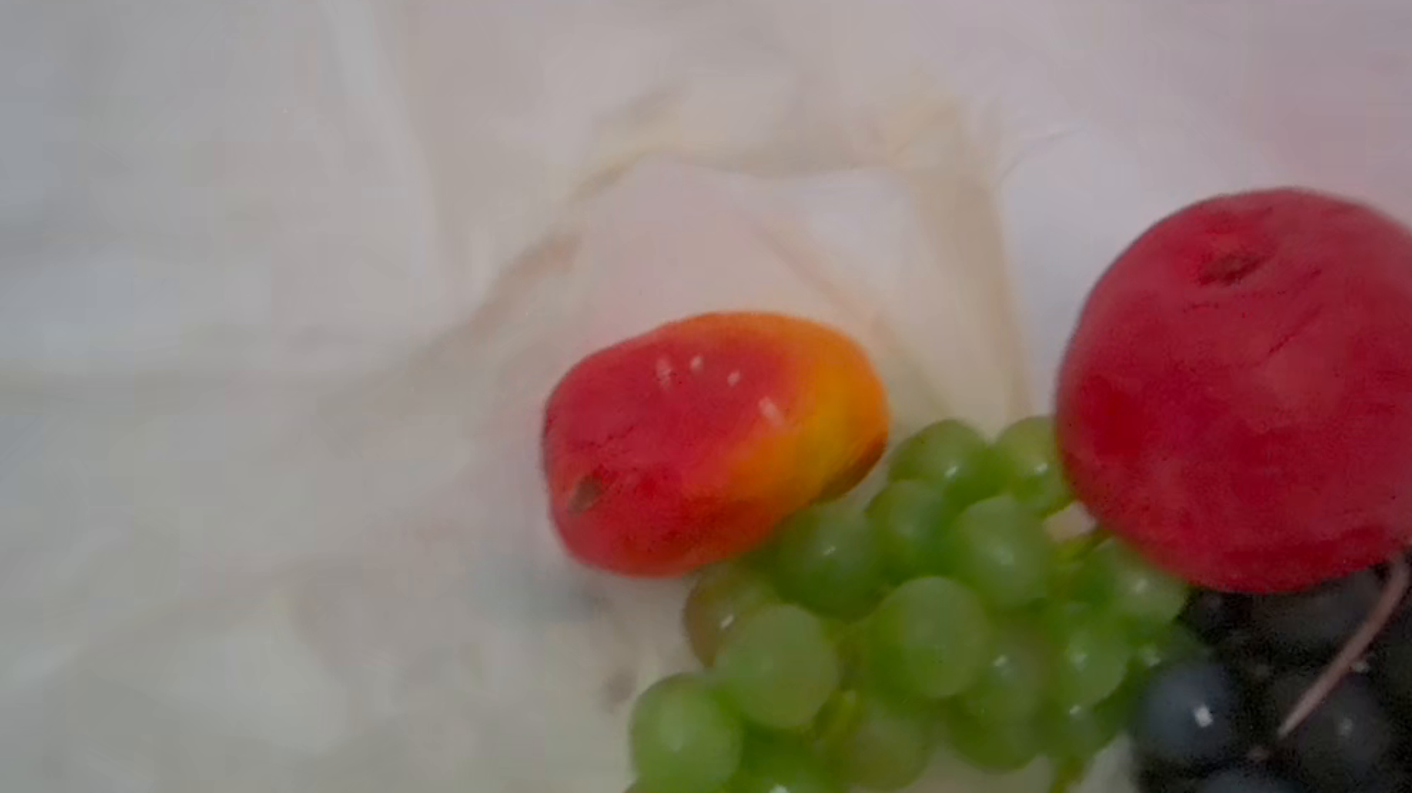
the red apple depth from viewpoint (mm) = 141
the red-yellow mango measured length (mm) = 65
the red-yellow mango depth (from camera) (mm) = 166
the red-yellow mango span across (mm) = 41
